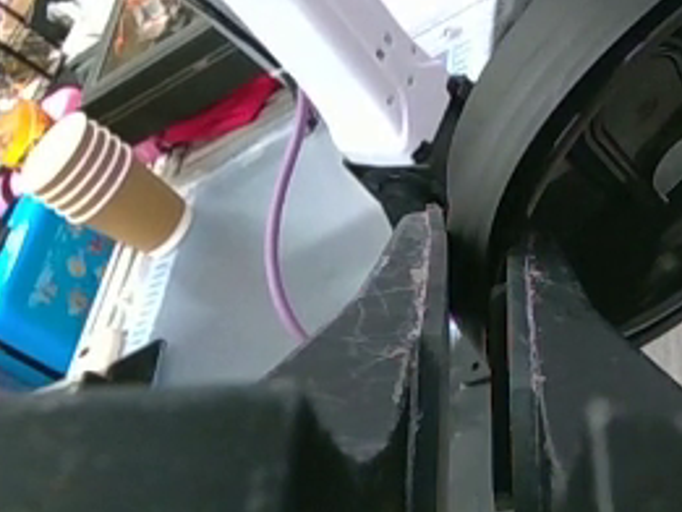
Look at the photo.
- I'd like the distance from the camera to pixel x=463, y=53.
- About 86.8 centimeters.
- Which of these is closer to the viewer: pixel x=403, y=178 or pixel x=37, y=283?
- Pixel x=403, y=178.
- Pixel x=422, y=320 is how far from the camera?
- About 10.2 centimeters.
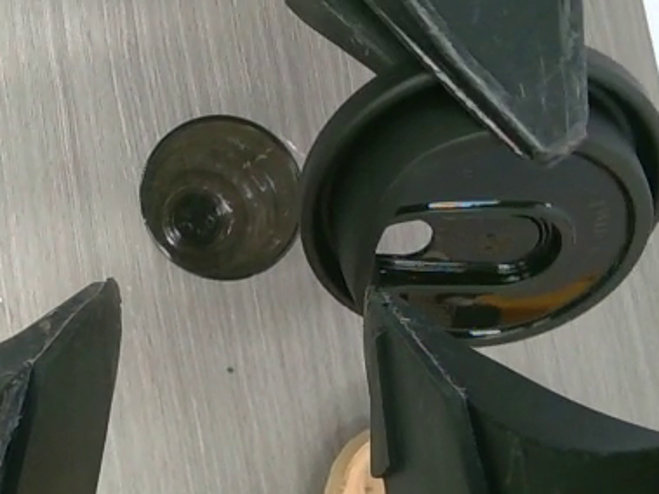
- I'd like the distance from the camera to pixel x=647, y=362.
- About 55.4 centimeters.
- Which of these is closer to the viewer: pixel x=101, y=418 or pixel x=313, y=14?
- Pixel x=101, y=418.
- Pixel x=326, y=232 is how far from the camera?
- About 16.6 centimeters.
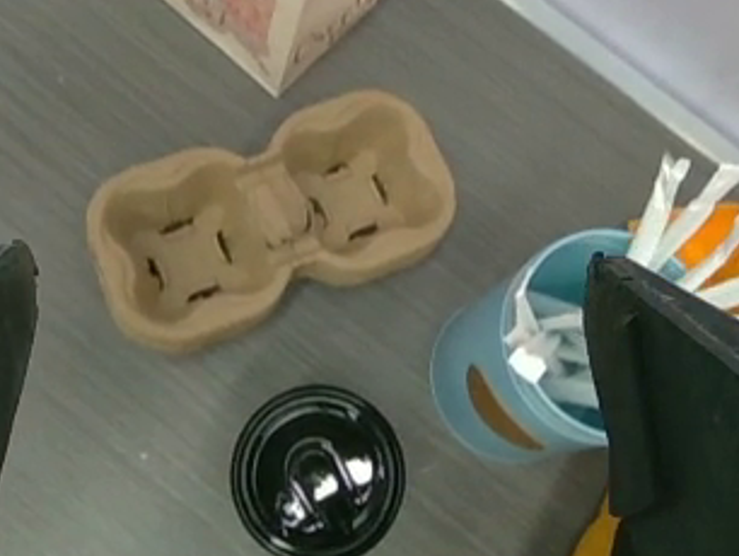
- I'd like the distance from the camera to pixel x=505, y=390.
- About 49.6 centimeters.
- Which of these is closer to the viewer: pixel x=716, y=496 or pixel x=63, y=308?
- Pixel x=716, y=496.
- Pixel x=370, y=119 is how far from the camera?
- About 58.7 centimeters.
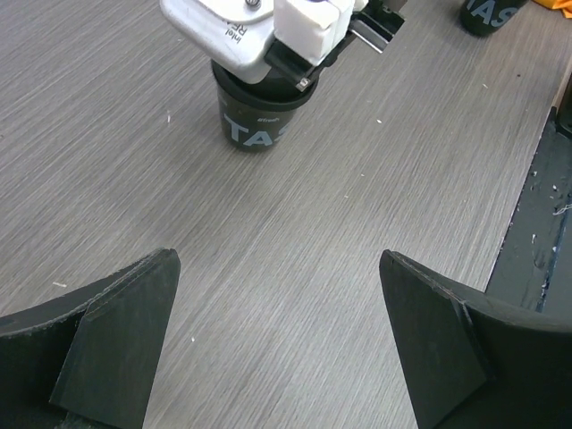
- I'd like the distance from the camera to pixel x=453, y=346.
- About 8.8 centimeters.
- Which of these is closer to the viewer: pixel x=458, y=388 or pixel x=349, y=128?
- Pixel x=458, y=388.
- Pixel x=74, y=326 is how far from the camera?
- About 7.6 centimeters.
